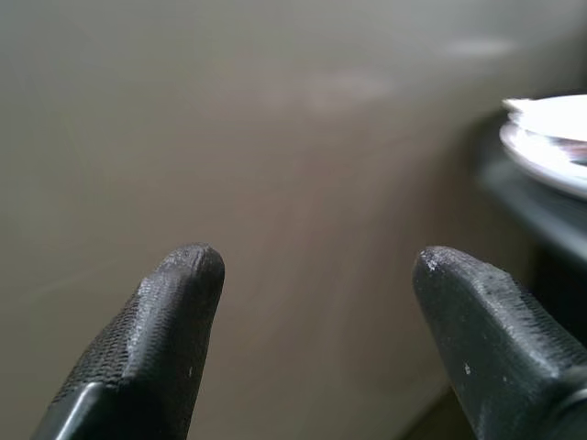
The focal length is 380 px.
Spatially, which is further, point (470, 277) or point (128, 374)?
point (470, 277)

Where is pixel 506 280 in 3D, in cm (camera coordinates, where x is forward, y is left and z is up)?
(7.4, -4.2, -1.1)

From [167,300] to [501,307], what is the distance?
0.203 feet

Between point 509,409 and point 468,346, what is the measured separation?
1.4 cm

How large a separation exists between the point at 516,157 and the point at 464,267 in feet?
0.943

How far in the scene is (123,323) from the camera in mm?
66

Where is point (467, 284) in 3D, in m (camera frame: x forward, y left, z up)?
(0.077, -0.036, -0.013)

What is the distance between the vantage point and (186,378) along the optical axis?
7.1 centimetres

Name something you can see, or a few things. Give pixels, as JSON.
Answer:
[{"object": "grey wall", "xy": [275, 137]}]

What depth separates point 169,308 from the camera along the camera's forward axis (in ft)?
0.226

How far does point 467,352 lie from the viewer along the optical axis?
0.075 metres

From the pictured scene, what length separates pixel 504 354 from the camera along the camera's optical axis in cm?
6.3

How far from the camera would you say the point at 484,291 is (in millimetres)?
72

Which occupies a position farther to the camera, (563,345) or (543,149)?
(543,149)

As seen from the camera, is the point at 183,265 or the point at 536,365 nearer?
the point at 536,365

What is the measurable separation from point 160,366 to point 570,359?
0.065 m

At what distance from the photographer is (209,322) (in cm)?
9.1

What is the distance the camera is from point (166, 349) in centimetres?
6.3
